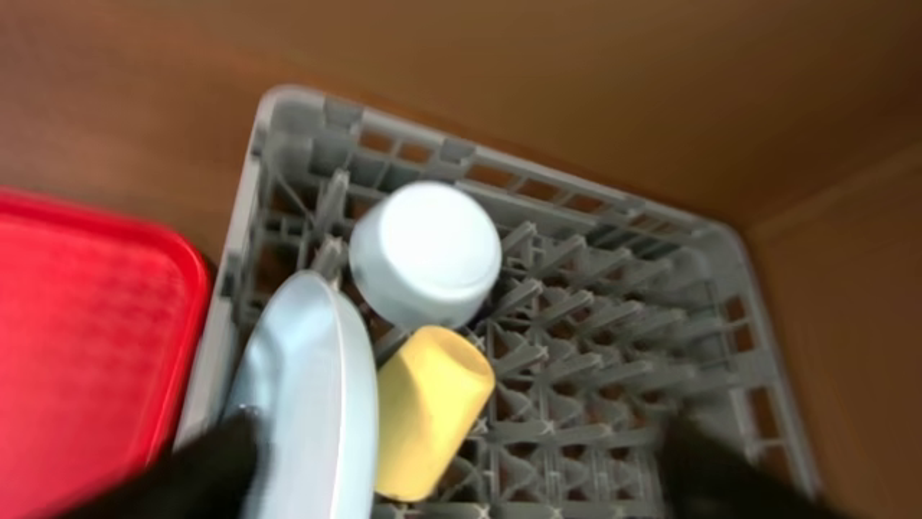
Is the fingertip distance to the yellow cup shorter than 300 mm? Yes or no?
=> yes
